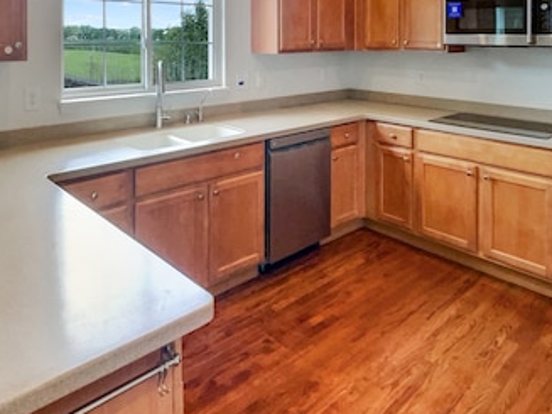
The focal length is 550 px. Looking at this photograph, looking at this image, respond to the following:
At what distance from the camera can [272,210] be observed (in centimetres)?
339

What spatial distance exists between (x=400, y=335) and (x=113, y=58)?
222 centimetres

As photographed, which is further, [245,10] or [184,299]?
[245,10]

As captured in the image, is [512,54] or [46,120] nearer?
[46,120]

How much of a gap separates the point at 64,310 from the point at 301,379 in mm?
1602

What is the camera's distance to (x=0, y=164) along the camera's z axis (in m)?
2.37

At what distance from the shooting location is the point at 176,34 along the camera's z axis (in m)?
3.47

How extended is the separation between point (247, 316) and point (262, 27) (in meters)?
1.97

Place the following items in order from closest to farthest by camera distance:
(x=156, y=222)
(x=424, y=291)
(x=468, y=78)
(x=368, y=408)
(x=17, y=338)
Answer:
(x=17, y=338) → (x=368, y=408) → (x=156, y=222) → (x=424, y=291) → (x=468, y=78)

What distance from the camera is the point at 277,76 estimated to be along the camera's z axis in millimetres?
4107

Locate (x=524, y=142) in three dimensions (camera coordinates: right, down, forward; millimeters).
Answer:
(1389, -365, 3133)

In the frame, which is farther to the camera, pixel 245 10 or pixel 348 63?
pixel 348 63

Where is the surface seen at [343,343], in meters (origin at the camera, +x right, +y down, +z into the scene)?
(0.33, 0.66, 2.76)

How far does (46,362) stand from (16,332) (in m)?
0.14

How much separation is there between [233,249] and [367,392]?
118cm

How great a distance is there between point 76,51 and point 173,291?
2.31 metres

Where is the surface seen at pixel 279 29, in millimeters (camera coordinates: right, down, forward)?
(19, -1195, 3665)

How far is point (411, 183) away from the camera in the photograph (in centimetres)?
379

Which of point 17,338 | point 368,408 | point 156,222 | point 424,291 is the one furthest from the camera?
point 424,291

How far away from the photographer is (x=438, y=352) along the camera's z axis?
2.69 meters

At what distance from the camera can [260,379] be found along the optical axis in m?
2.47

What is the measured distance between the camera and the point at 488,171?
333cm

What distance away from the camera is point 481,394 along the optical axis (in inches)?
93.6
